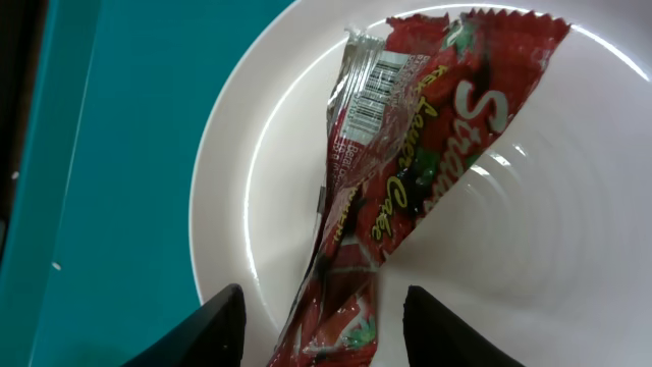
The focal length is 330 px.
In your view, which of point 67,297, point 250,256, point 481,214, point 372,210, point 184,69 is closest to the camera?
point 372,210

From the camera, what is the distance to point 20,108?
19.9 centimetres

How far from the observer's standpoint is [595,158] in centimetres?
10.2

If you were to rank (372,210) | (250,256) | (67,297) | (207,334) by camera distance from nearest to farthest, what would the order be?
1. (207,334)
2. (372,210)
3. (250,256)
4. (67,297)

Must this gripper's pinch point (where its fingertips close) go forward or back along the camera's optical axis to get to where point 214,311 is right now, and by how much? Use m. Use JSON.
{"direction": "back", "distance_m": 0.020}

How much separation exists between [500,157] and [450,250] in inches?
1.44

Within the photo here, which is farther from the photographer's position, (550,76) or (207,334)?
(550,76)

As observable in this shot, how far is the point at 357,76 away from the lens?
0.12m

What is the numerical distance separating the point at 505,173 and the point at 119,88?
7.33 inches

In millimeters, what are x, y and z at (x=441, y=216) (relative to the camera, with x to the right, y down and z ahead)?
(43, 13, 120)

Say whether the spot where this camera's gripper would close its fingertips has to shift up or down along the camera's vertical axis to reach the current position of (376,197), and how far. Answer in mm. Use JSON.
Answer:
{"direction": "up", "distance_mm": 31}

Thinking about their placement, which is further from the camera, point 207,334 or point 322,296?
point 322,296

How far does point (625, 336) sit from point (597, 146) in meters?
0.06

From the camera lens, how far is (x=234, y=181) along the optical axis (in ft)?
0.44

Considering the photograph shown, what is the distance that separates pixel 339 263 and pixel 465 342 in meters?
0.05

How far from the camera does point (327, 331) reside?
118mm

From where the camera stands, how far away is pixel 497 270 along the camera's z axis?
0.372 feet

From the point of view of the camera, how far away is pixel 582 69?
0.10 metres

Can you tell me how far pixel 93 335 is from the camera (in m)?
0.17

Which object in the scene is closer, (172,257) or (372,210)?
(372,210)

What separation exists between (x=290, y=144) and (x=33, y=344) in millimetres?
195

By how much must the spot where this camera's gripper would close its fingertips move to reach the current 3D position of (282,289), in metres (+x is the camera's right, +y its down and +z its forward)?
(-0.016, 0.009, 0.041)

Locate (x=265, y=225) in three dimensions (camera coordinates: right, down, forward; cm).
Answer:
(-2.4, 1.8, 13.6)

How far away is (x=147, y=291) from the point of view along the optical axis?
0.541ft

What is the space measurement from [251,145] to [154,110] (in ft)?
0.23

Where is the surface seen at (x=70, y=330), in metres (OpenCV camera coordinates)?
(-0.139, 0.082, 0.180)

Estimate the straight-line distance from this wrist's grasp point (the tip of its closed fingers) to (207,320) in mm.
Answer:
35
